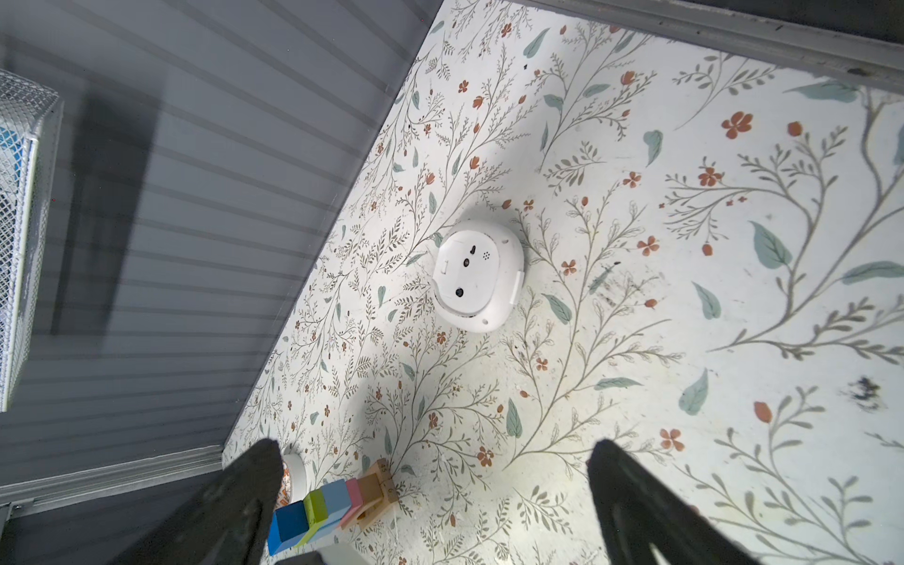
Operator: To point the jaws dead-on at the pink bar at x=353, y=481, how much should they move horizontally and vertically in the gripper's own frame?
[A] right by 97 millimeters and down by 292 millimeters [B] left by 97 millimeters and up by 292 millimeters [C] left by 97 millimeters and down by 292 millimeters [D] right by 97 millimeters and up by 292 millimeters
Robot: C
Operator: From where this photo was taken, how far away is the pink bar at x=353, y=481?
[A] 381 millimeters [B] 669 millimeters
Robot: A
